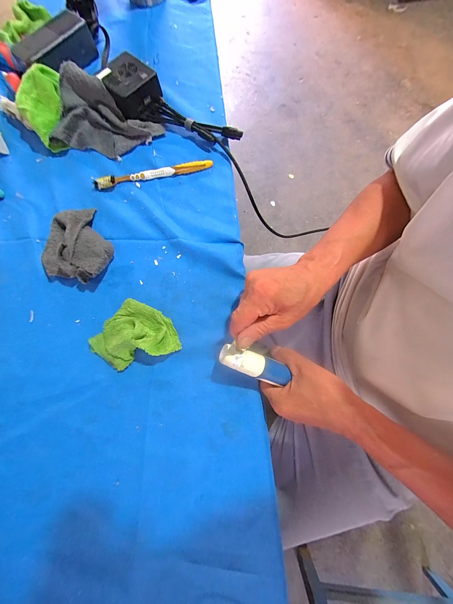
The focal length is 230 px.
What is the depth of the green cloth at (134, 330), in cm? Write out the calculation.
Edges: (163, 314), (113, 368)
Real size parallel to the image plane ≈ 9.6 cm
Apparent size = √((163 - 113)² + (368 - 314)²) = 74 px
Depth = focal length · real size / apparent size = 230 · 9.6 / 74 = 29.8 cm
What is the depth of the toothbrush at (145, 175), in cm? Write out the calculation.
Edges: (94, 185), (213, 162)
Real size parallel to the image plane ≈ 19.2 cm
Apparent size = √((213 - 94)² + (185 - 162)²) = 121 px
Depth = focal length · real size / apparent size = 230 · 19.2 / 121 = 36.5 cm
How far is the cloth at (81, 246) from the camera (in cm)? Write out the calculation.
Edges: (83, 209), (83, 284)
Real size parallel to the image plane ≈ 10.6 cm
Apparent size = 284 - 209 = 75 px
Depth = focal length · real size / apparent size = 230 · 10.6 / 75 = 32.5 cm
